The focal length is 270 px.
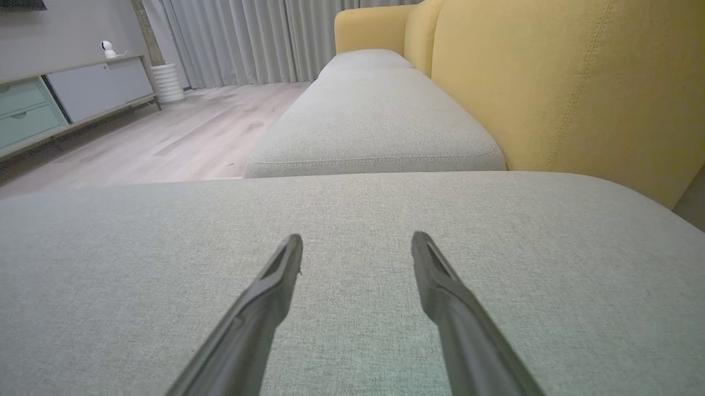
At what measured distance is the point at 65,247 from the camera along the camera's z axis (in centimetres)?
27.2

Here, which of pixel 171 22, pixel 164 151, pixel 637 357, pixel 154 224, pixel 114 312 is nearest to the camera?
pixel 637 357

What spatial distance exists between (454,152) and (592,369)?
0.43 metres

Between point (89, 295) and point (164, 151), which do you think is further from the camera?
point (164, 151)

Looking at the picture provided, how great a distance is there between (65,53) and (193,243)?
116.56 inches

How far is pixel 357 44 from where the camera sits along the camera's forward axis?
7.903 ft

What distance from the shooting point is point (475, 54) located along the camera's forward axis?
0.76 metres

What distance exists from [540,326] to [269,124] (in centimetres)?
205.2

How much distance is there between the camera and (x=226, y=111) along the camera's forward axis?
2319mm

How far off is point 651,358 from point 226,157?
5.381ft

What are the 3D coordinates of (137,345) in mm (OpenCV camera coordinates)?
(-146, 85, 178)

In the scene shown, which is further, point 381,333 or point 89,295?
point 89,295

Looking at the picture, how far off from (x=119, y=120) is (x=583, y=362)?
3.30 m

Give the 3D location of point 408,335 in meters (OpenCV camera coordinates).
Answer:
(0.037, 0.076, 0.177)

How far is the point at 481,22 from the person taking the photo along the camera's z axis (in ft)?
2.31

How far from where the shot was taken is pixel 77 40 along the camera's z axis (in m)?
2.03

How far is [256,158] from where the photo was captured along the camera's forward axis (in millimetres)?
565

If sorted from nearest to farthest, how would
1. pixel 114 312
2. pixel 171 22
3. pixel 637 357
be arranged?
pixel 637 357, pixel 114 312, pixel 171 22

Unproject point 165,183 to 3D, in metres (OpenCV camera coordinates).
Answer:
(-0.295, -0.057, 0.421)

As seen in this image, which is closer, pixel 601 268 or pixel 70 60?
pixel 601 268

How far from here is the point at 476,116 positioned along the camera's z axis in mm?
742

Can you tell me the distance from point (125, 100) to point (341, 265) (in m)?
2.89

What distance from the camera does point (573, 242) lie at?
0.24 metres
